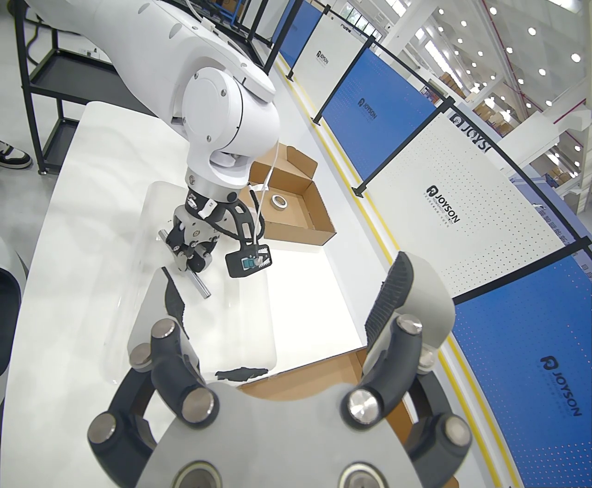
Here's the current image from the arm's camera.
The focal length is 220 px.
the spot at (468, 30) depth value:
119.2 in
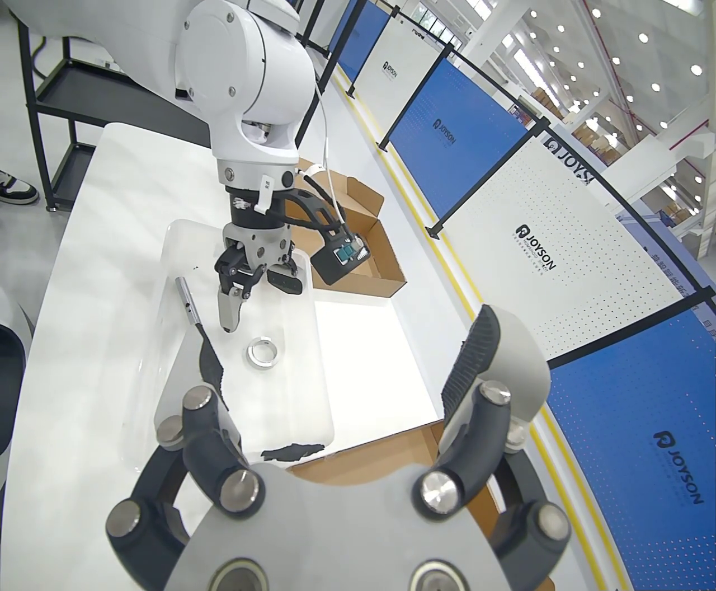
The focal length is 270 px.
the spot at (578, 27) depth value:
108.2 in
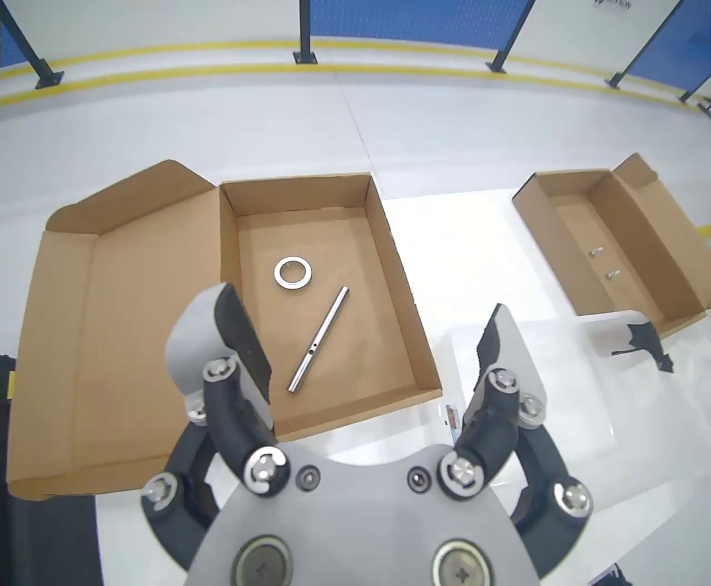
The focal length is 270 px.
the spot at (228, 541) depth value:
1.9 in
